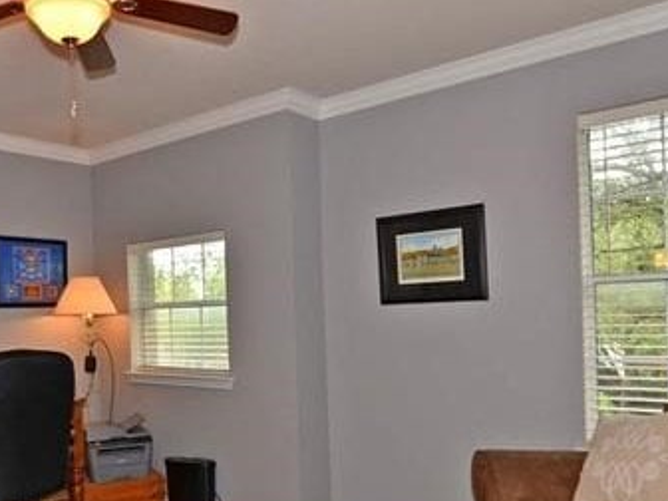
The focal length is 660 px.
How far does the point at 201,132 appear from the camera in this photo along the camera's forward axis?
3903mm

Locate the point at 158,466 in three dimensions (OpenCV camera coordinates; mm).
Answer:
(-1123, 1383, 3982)

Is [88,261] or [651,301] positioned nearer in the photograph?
[651,301]

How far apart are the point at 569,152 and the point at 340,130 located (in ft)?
3.96

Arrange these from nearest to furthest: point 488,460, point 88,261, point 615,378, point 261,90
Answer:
1. point 488,460
2. point 615,378
3. point 261,90
4. point 88,261

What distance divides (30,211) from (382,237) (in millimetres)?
2272

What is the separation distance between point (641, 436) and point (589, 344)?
26.9 inches

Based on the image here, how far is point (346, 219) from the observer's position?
3708 millimetres

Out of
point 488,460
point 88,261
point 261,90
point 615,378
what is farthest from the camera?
point 88,261

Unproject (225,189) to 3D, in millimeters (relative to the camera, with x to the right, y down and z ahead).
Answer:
(-638, -348, 3800)

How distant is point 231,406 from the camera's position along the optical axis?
371 centimetres

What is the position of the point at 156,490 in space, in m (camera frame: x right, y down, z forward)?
(-1.07, 1.45, 3.75)

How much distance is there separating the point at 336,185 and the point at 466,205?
0.76 metres

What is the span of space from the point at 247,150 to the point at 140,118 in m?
0.69

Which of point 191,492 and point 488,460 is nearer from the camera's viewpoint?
point 488,460

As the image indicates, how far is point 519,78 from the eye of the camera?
324 centimetres

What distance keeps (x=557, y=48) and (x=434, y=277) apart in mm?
1139

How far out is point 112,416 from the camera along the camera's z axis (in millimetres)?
4280

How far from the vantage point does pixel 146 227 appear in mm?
4144

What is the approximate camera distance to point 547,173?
315cm

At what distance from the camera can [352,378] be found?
11.9 ft

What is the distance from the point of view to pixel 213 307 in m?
3.85
